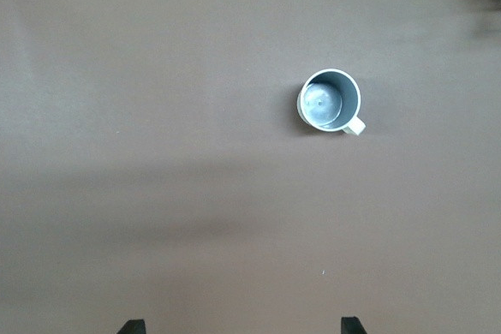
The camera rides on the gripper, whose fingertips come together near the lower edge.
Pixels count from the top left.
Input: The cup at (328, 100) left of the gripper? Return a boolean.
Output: False
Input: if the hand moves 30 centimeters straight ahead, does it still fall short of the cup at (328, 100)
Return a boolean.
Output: True
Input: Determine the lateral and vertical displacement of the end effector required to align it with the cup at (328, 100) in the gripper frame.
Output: Right by 11.3 centimeters and up by 17.9 centimeters
